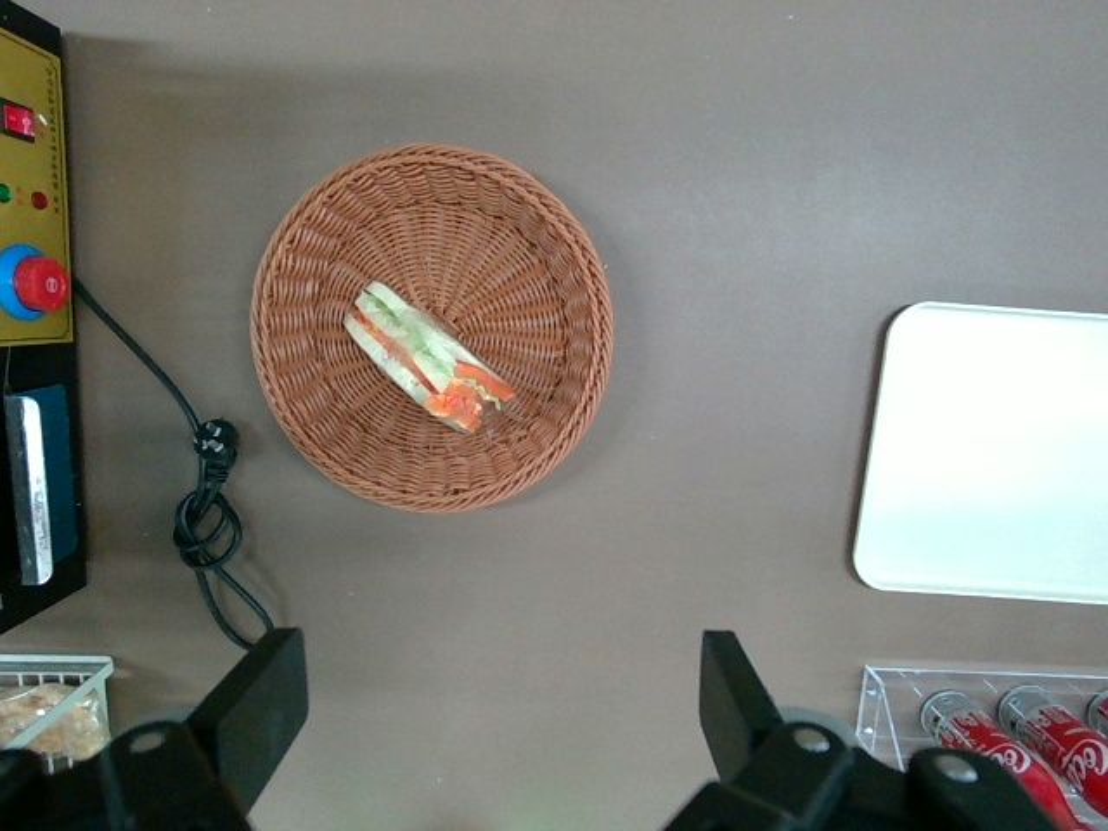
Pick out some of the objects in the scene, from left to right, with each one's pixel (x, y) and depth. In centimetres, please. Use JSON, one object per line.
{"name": "packaged bread", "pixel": [80, 733], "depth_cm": 62.6}
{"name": "white plastic basket", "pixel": [85, 676], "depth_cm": 63.5}
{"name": "wrapped sandwich", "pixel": [442, 376], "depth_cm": 47.8}
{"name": "brown wicker basket", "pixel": [473, 239], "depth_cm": 56.2}
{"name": "clear plastic bin", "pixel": [888, 727], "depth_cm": 65.0}
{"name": "red soda can", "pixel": [951, 717], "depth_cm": 63.3}
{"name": "white tray", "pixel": [987, 466], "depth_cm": 60.3}
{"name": "red soda can", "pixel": [1075, 752], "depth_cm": 57.3}

